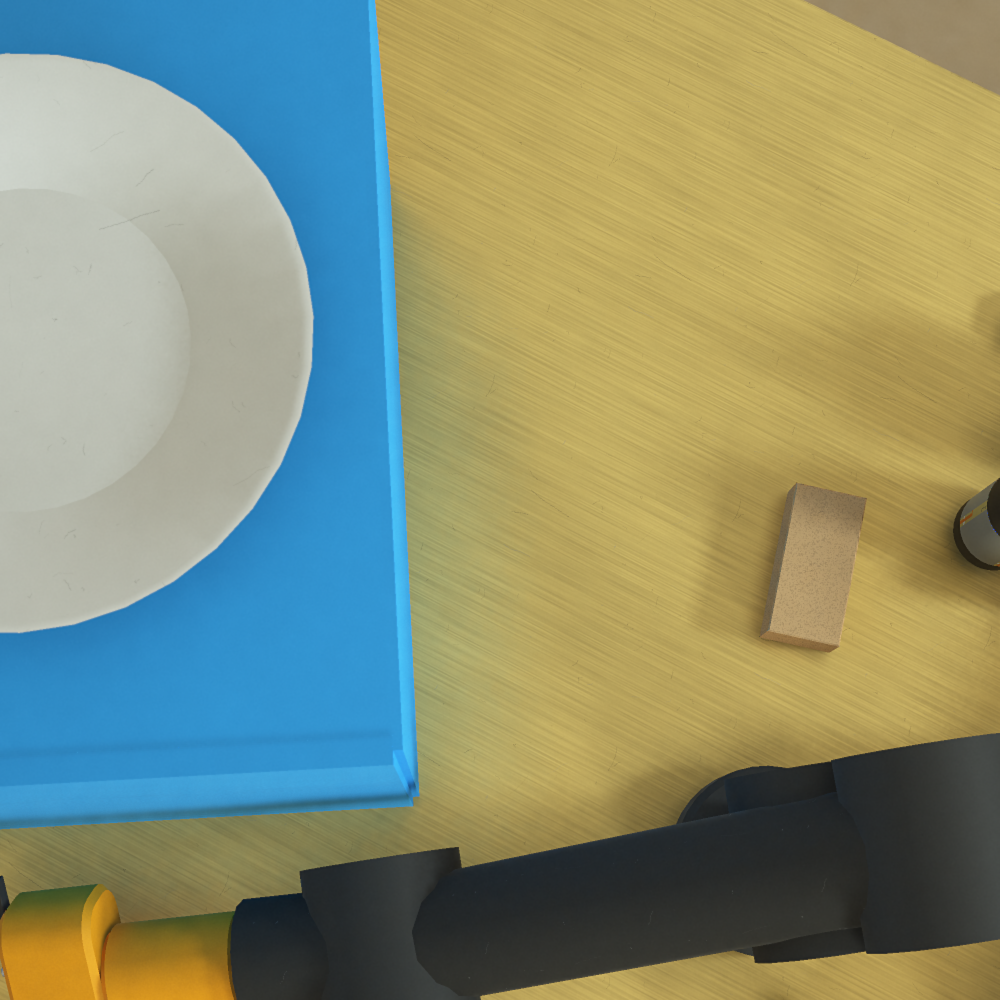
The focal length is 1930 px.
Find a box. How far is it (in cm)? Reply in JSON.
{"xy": [813, 567], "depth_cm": 105.6}
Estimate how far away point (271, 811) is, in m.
1.016
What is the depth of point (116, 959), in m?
0.908
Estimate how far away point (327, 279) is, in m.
0.705
